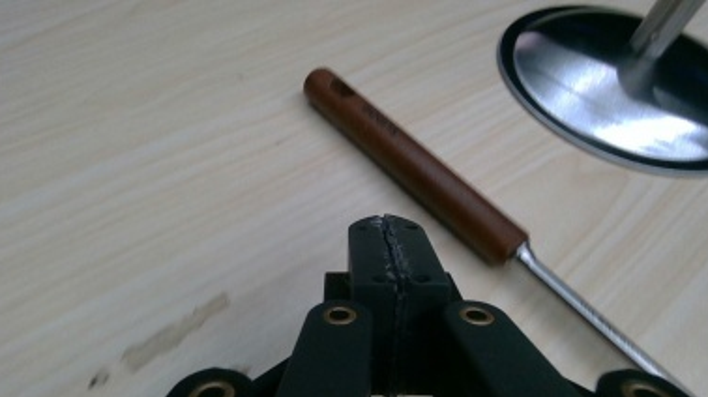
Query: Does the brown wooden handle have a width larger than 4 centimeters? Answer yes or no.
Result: no
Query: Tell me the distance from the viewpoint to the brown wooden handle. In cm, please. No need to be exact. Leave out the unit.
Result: 16
